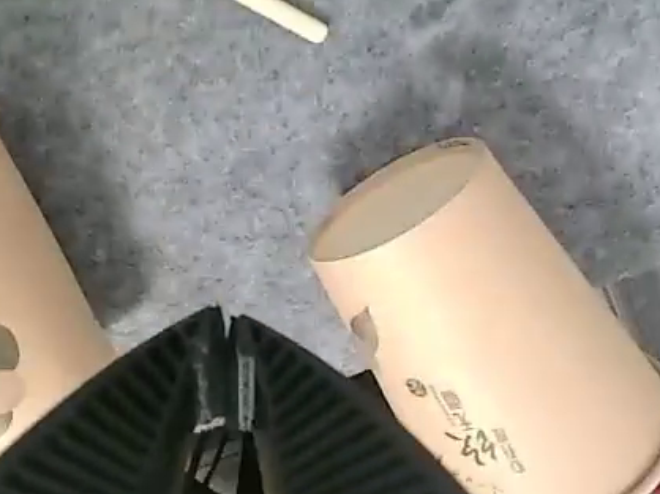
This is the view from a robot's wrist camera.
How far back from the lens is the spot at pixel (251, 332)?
127 mm.
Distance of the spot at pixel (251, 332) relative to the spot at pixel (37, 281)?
81 mm.
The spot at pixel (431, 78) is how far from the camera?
196 mm.
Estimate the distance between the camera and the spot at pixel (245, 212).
213 mm.
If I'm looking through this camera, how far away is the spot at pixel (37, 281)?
179 mm.
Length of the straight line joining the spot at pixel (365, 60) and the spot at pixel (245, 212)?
57 mm.
